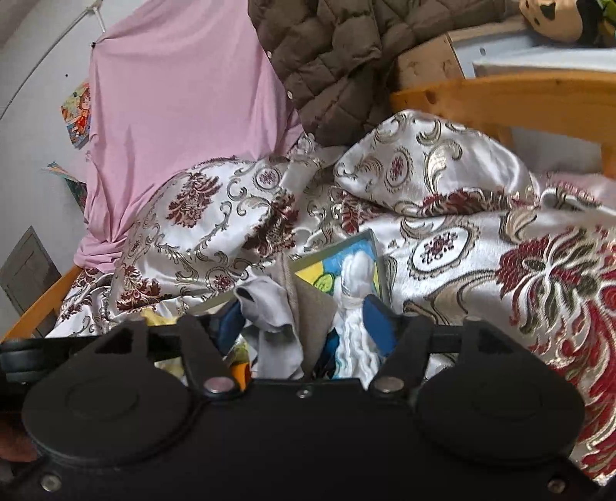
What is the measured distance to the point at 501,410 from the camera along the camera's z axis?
0.046 metres

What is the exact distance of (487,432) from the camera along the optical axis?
4.3 cm

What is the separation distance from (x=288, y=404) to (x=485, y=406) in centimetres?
4.4

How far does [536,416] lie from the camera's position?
0.136 ft

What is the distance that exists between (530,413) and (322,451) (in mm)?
47

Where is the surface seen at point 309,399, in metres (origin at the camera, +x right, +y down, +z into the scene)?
(-0.001, 0.031, 0.058)

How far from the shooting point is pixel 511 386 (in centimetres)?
5.1

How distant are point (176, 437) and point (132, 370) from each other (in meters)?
0.024

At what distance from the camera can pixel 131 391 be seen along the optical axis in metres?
0.052

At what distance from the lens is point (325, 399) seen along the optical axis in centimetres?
5.7

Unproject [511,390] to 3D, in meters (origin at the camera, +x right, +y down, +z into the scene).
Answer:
(0.047, 0.032, 0.050)

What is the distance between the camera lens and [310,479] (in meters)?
0.039

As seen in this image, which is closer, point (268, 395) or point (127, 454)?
point (127, 454)

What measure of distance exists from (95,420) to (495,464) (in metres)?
0.082

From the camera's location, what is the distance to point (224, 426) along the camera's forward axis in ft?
0.161

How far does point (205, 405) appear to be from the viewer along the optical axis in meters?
0.055

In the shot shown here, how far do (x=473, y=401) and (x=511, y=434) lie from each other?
12 millimetres

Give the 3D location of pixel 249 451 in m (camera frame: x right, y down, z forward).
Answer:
(-0.012, 0.037, 0.044)
